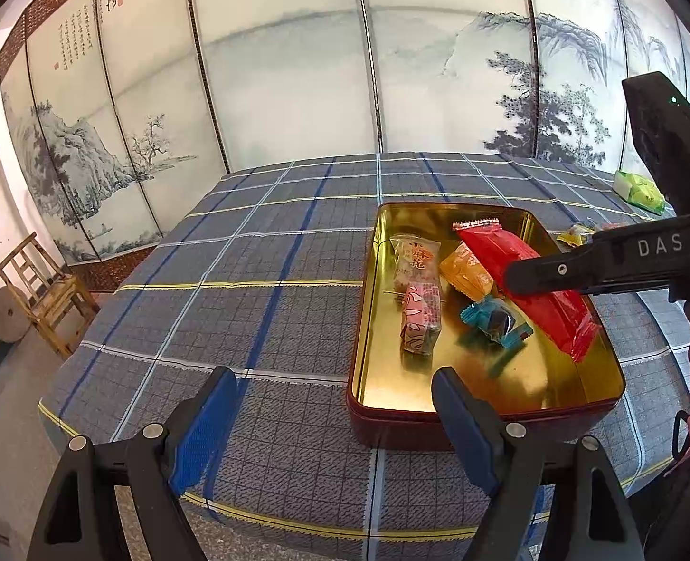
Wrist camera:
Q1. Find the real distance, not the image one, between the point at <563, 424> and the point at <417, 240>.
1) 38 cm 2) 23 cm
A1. 2)

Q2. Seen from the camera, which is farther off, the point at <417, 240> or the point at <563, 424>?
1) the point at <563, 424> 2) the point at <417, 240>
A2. 2)

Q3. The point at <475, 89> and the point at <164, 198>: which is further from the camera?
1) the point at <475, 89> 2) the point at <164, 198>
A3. 2)

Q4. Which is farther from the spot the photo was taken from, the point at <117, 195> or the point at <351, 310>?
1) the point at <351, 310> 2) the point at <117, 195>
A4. 2)

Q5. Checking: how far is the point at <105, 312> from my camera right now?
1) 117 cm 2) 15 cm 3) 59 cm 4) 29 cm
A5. 4)

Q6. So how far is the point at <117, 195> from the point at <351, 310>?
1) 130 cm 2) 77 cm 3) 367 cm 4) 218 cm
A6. 1)

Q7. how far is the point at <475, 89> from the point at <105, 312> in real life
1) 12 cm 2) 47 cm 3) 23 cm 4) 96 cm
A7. 4)

